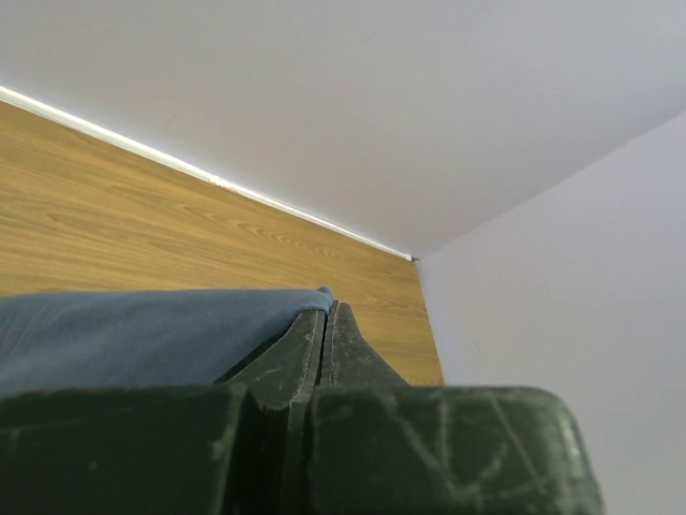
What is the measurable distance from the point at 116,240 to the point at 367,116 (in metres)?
0.389

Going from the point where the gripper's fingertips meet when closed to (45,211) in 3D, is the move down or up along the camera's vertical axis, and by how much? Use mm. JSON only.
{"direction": "up", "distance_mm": 75}

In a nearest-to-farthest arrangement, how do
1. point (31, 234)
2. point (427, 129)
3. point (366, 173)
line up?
point (31, 234) < point (427, 129) < point (366, 173)

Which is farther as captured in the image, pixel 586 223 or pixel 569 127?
pixel 586 223

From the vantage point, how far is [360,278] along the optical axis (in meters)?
0.850

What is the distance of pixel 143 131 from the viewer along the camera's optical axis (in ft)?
1.948

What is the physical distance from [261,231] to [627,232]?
2.135 ft

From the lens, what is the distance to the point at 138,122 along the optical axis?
58.0 centimetres

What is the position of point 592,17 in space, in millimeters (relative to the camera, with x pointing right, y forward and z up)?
(320, 539, 319)

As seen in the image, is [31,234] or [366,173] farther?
[366,173]

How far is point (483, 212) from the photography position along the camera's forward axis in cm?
91.8

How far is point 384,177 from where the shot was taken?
2.504ft

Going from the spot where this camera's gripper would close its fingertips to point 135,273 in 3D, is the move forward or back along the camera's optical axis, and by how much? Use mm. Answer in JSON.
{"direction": "forward", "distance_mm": 371}

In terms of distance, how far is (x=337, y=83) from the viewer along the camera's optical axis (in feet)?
1.873

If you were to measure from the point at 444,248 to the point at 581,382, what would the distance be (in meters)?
0.418

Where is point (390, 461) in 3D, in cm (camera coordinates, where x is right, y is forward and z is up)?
(0.3, 3.0, -1.4)

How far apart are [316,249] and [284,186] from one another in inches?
5.20

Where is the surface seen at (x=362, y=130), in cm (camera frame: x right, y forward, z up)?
(2.7, 65.4, 20.8)

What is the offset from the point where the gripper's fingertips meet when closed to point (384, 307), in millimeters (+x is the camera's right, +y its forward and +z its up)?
(85, 715, -74)

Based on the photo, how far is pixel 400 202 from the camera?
33.05 inches

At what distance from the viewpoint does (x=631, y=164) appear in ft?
2.504

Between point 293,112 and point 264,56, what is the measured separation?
0.313ft

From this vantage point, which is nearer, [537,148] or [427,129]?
[427,129]

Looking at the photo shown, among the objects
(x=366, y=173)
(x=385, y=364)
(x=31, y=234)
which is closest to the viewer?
(x=385, y=364)

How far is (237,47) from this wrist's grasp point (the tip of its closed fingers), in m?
0.467

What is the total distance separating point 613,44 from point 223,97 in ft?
1.791

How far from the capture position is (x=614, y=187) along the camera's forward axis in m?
0.777
